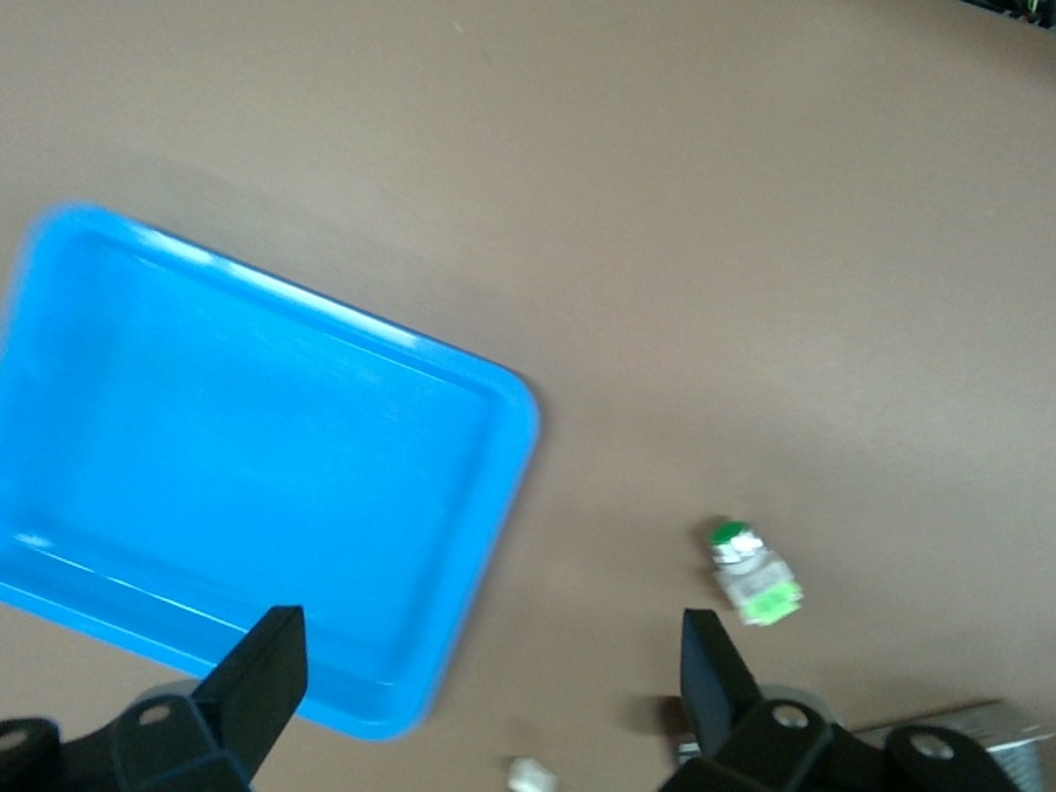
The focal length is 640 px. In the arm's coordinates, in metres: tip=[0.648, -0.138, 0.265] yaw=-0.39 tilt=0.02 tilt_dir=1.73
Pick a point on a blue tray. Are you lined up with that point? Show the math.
Blue tray: at (228, 444)
Going straight down, the gripper lands at: (521, 476)
Gap right in the picture ≈ -0.196 m
Gap up in the picture ≈ 0.020 m
Picture right, in the arm's axes = (cos(yaw), sin(yaw)) = (cos(-0.39), sin(-0.39)) = (0.925, -0.380)
Picture up, in the arm's axes = (-sin(yaw), cos(yaw)) = (0.380, 0.925)
Move = gap right · picture right + gap up · picture up = -0.196 · (0.925, -0.380) + 0.020 · (0.380, 0.925) = (-0.174, 0.093) m
Goal = tip + move = (0.648, -0.138) + (-0.174, 0.093) = (0.474, -0.045) m
Distance to move = √((-0.174)² + 0.093²) = 0.197 m
Lined up (within 0.02 m)? 0.197 ≥ 0.02, so no
